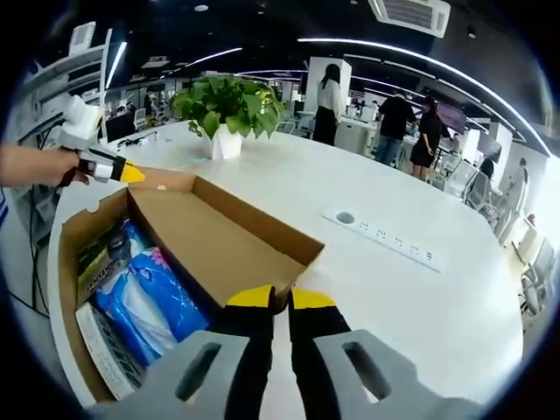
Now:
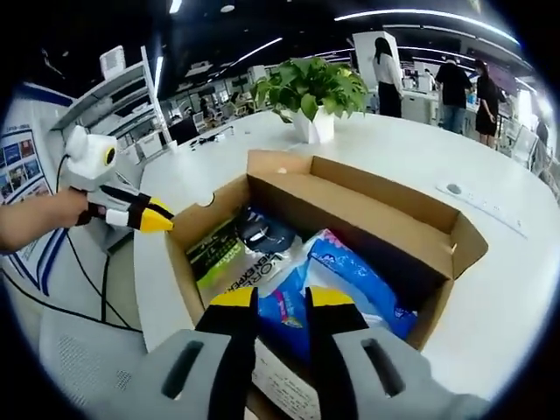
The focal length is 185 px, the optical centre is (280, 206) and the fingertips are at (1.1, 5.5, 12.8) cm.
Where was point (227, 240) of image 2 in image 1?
[101, 245]
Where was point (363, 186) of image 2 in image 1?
[230, 210]
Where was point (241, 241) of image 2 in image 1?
[107, 247]
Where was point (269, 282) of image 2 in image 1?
[107, 282]
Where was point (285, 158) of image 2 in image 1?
[168, 176]
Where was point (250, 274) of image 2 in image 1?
[102, 275]
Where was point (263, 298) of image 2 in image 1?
[105, 294]
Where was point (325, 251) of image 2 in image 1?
[144, 265]
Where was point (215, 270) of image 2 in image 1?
[88, 269]
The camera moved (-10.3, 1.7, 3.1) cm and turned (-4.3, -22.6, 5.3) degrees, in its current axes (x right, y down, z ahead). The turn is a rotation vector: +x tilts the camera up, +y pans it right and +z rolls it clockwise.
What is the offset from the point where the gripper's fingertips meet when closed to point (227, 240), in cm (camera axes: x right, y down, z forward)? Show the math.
Match in image 1: (101, 245)
Lens distortion: too large to triangulate
Depth ~ 23.0 cm
Right of the camera = (x - centre x) * depth / focal length = (227 - 280) * 23.0 / 185 = -6.6 cm
Down from the camera = (y - centre y) * depth / focal length = (240 - 206) * 23.0 / 185 = 4.2 cm
Offset = (right, down, depth) - fingertips = (-6.6, 4.2, 23.0) - (1.1, 5.5, 12.8) = (-7.7, -1.3, 10.2) cm
Would the fingertips close on that exact spot? no
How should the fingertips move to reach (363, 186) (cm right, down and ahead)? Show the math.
Match in image 1: (230, 210)
Lens distortion: too large to triangulate
Depth ~ 28.9 cm
Right of the camera ~ 14.1 cm
Down from the camera ~ -3.4 cm
Offset = (right, down, depth) - fingertips = (14.1, -3.4, 28.9) - (1.1, 5.5, 12.8) = (13.0, -8.9, 16.1) cm
Would the fingertips close on that exact spot? no
